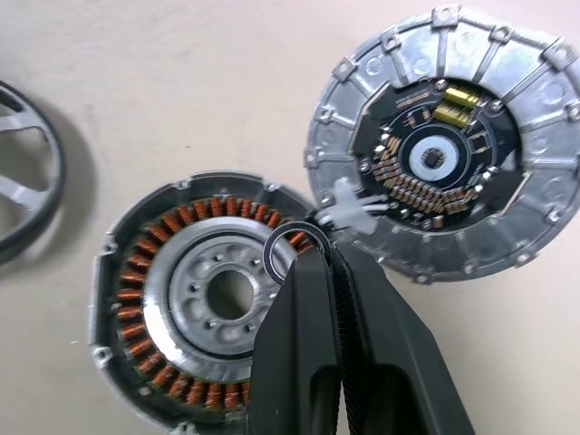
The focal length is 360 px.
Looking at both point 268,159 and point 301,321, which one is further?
point 268,159

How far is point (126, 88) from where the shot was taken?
0.17 m

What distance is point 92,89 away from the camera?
16.4cm

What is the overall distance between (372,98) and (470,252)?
67 mm

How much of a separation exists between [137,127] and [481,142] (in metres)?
0.14

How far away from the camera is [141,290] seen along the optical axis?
125 mm

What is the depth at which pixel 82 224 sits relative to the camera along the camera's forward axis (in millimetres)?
146

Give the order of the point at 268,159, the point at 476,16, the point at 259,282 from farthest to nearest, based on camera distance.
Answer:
the point at 268,159 → the point at 259,282 → the point at 476,16

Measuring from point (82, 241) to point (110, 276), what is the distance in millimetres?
32

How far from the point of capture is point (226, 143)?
17.6 centimetres

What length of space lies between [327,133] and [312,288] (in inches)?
3.12

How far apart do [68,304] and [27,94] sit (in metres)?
0.09

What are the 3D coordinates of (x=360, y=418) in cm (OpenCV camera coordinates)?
(1.4, 3.7, 6.5)

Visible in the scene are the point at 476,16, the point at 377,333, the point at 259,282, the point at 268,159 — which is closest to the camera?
the point at 377,333

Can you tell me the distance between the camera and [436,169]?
0.13 meters

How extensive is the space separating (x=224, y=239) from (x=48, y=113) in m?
0.10

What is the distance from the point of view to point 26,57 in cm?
16.0

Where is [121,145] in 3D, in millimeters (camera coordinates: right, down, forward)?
(-73, -32, 160)

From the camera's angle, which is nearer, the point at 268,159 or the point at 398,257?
the point at 398,257

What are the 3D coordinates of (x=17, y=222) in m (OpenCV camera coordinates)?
(-0.103, 0.002, 0.136)

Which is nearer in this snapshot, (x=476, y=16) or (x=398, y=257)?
(x=476, y=16)

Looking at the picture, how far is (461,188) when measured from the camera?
0.424ft

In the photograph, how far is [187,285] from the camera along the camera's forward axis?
12.7cm
